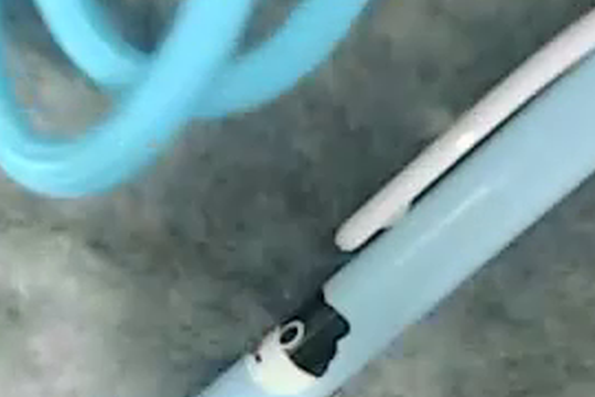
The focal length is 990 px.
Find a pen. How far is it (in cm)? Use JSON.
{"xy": [457, 226], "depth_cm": 11.5}
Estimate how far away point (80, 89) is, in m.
0.117
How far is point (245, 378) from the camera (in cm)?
12.7
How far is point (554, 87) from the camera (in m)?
0.114
